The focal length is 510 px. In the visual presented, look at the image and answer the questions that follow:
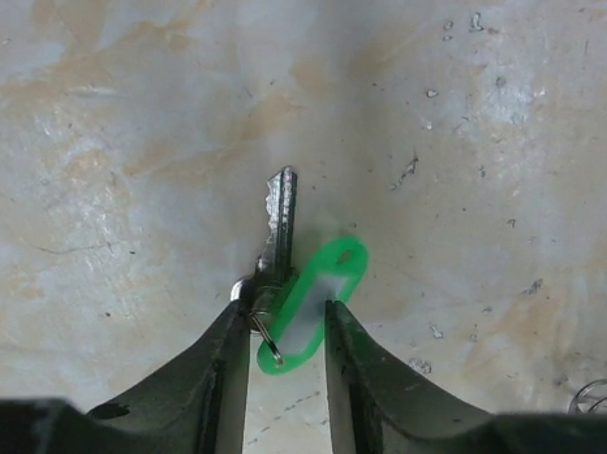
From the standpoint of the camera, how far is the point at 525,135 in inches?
5.35

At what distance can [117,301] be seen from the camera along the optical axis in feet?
0.49

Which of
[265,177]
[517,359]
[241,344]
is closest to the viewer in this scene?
[241,344]

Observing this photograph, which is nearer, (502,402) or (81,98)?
(81,98)

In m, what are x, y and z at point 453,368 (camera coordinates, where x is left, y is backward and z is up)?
(-0.048, -0.162, -0.045)

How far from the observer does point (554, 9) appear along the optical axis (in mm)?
125

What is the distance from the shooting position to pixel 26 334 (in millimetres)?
154

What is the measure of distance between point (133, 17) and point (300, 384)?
0.12 m

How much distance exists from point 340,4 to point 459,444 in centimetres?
10.9

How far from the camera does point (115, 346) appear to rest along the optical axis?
156mm

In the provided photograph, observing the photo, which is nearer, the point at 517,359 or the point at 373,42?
the point at 373,42

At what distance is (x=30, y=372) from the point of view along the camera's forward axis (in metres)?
0.16

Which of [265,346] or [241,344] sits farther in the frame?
[265,346]

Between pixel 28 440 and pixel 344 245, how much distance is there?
0.384ft

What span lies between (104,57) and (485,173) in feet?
0.34

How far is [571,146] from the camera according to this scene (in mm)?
137

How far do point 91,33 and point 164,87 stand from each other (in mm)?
21

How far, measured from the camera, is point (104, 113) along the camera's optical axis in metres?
0.13

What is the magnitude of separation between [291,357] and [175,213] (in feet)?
0.18

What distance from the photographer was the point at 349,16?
0.12 m

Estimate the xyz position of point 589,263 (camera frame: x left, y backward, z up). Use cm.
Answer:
(-8.3, -14.9, -1.1)

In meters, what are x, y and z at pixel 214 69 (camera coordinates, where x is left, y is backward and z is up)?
(0.022, -0.128, 0.039)

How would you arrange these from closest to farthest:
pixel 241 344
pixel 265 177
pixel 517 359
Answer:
pixel 241 344 < pixel 265 177 < pixel 517 359
